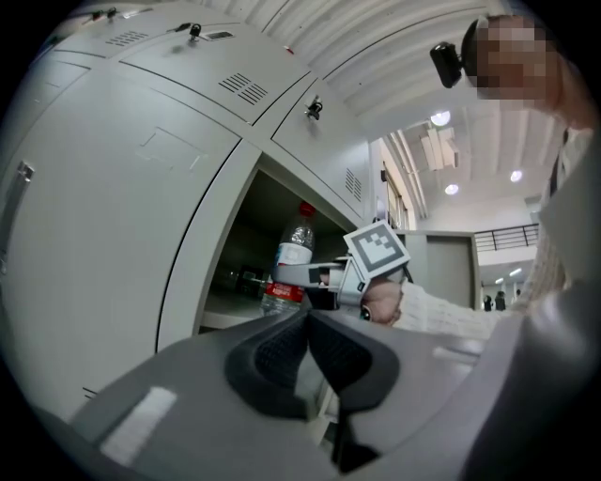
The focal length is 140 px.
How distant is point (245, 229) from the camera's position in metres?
0.52

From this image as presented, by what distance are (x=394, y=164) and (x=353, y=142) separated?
414.2cm

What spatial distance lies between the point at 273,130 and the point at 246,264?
445 millimetres

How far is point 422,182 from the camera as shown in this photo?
3876mm

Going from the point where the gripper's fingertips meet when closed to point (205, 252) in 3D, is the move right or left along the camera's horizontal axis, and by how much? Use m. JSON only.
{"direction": "left", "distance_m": 0.096}

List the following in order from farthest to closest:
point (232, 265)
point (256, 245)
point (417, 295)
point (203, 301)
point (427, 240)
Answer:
point (256, 245)
point (232, 265)
point (427, 240)
point (417, 295)
point (203, 301)

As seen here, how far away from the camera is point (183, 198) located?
0.10 m

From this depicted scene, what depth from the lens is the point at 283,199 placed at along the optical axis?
0.30 metres

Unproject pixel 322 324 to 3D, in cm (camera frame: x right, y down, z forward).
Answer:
(1.4, 5.7, 8.7)

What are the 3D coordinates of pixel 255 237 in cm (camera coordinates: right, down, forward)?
(-18.0, -1.3, 54.0)

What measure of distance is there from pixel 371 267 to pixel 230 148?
0.694 feet

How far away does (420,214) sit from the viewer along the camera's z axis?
4917mm

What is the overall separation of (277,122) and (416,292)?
1.024ft

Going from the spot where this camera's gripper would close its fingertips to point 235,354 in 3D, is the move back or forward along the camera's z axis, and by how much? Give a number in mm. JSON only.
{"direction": "back", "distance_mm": 62}

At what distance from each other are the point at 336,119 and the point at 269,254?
1.696 feet

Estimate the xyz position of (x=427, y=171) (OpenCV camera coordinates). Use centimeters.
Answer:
(410.4, -225.7, 345.1)

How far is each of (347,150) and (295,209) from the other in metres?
0.21

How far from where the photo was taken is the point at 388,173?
3.52 meters

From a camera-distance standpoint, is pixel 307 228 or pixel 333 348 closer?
pixel 333 348

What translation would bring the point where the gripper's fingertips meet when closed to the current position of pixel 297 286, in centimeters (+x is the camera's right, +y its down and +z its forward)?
(-1.4, 1.0, 8.1)

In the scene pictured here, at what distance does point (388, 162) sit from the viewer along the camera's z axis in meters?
3.21

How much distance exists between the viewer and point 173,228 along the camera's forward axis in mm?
98

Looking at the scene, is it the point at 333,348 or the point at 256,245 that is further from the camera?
the point at 256,245

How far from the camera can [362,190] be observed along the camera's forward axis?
34.2 cm

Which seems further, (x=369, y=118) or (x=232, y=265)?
(x=369, y=118)

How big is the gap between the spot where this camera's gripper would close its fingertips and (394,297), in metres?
0.12

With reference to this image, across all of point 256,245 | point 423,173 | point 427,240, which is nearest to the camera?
point 427,240
